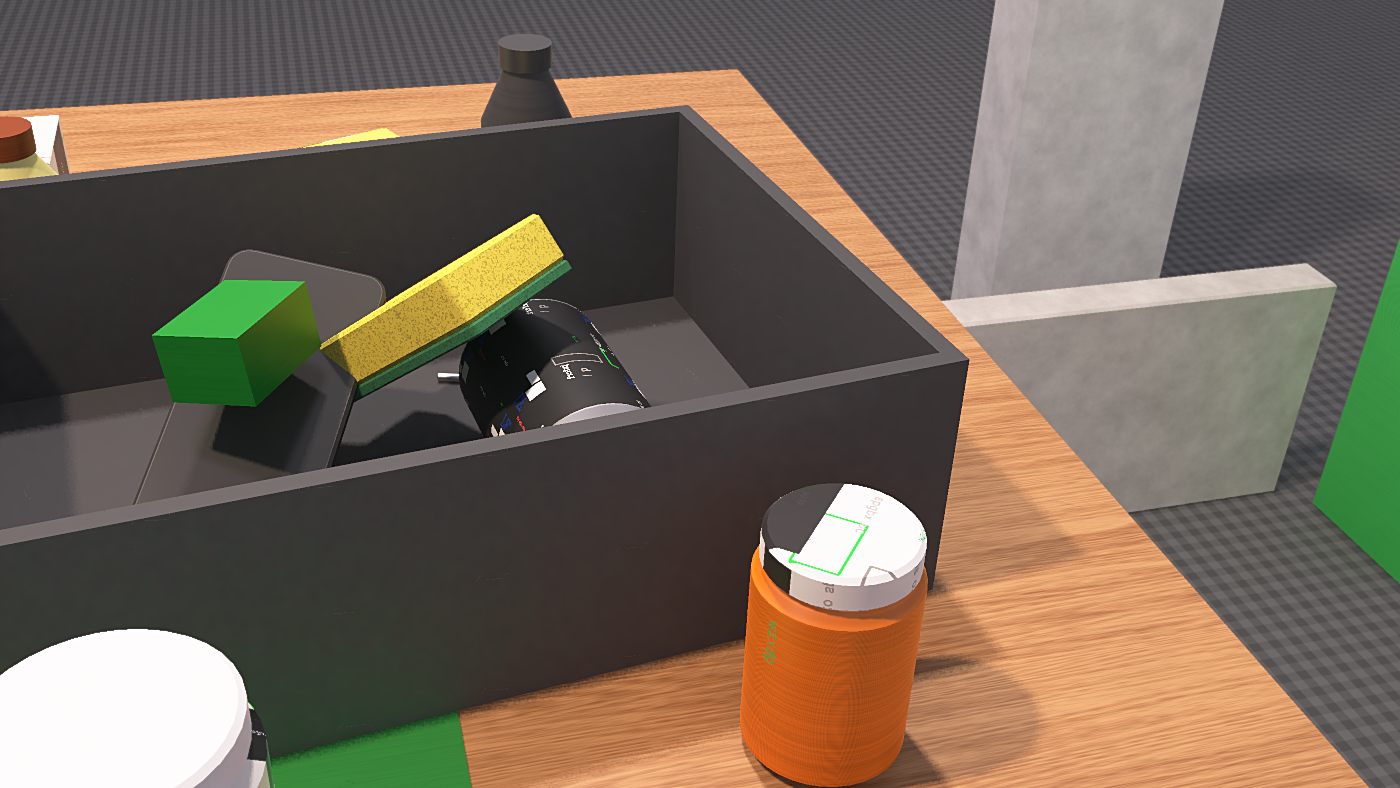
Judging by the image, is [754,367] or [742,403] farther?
[754,367]

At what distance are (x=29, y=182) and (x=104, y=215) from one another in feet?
0.120

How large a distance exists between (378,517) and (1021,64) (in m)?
1.973

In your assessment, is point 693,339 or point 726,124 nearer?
point 693,339

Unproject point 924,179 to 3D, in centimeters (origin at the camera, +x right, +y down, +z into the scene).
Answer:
(51.2, -49.0, 326.2)

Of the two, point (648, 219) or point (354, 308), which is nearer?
point (354, 308)

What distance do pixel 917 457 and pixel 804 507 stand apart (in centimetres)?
9.3

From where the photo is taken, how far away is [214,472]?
0.630 meters

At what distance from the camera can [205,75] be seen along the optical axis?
365.0 cm

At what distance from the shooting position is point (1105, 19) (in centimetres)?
225.9

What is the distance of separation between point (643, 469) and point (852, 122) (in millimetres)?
3115

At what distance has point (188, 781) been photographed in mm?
363

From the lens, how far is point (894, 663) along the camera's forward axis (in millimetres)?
509

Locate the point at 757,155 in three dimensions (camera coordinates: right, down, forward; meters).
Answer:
(0.043, -0.178, 1.065)

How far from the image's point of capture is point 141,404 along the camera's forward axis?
2.423 feet

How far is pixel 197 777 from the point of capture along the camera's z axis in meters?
0.365

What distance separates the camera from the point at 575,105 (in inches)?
44.80
